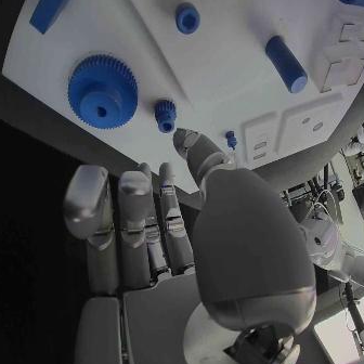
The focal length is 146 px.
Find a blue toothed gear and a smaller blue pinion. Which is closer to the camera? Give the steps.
Blue toothed gear: pixel (102, 90), depth ~ 8.4 cm
Smaller blue pinion: pixel (166, 114), depth ~ 12.6 cm
Compare the depths: 8.4 < 12.6
Answer: blue toothed gear
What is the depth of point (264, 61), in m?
0.10
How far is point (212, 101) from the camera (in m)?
0.13
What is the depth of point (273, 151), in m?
0.27
